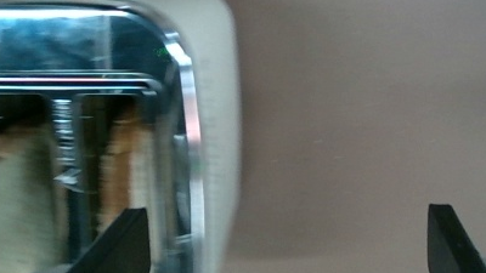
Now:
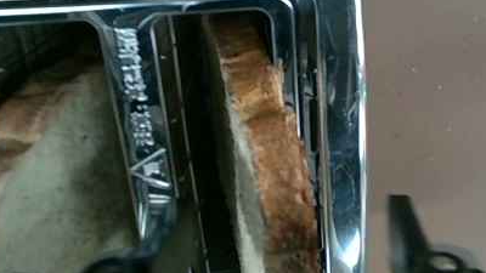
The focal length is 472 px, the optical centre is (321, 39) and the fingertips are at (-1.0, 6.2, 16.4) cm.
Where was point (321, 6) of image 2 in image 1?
[165, 95]
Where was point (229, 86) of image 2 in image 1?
[115, 136]
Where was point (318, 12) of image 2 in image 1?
[164, 98]
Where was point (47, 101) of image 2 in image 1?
[19, 136]
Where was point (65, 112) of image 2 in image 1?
[28, 143]
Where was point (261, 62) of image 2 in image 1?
[136, 124]
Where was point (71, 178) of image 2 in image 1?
[24, 182]
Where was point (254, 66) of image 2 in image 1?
[131, 126]
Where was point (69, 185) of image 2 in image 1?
[23, 185]
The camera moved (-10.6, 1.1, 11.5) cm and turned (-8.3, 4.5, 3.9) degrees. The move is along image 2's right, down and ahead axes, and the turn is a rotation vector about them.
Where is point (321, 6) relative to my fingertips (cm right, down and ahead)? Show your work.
Same point in image 1: (165, 95)
Lens distortion: small
Corrected for the turn = (165, 95) rotated by (8.3, -4.5, -3.9) degrees = (126, 39)
Parallax in x = 126 − 321 = -195 px
Pixels from centre = 126 − 321 = -195 px
Depth = (focal length × move right − pixels from centre × move ahead) / parallax = (472 × (-10.6) − (-195) × 11.5) / (-195) = (-5003.2 − (-2242.5)) / (-195) = -2760.7 / (-195) = 14.2 cm
Right of the camera = (x − centre x) × depth / focal length = (321 − 321) × 14.2 / 472 = 0.0 cm
Down from the camera = (y − centre y) × depth / focal length = (6 − 39) × 14.2 / 472 = -1.0 cm
Offset = (right, down, depth) − fingertips = (0.0, -1.0, 14.2) − (-1.0, 6.2, 16.4) = (1.0, -7.2, -2.2) cm
Would closing now pinch that exact spot? no
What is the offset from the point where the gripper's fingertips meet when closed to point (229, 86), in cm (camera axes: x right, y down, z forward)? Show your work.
Same point in image 1: (115, 136)
Lens distortion: small
Corrected for the turn = (115, 136) rotated by (8.3, -4.5, -3.9) degrees = (79, 84)
Parallax in x = 79 − 229 = -150 px
Pixels from centre = 79 − 321 = -242 px
Depth = (focal length × move right − pixels from centre × move ahead) / parallax = (472 × (-10.6) − (-242) × 11.5) / (-150) = (-5003.2 − (-2783)) / (-150) = -2220.2 / (-150) = 14.8 cm
Right of the camera = (x − centre x) × depth / focal length = (229 − 321) × 14.8 / 472 = -2.9 cm
Down from the camera = (y − centre y) × depth / focal length = (86 − 39) × 14.8 / 472 = 1.5 cm
Offset = (right, down, depth) − fingertips = (-2.9, 1.5, 14.8) − (-1.0, 6.2, 16.4) = (-1.9, -4.7, -1.6) cm
Would closing now pinch that exact spot? no
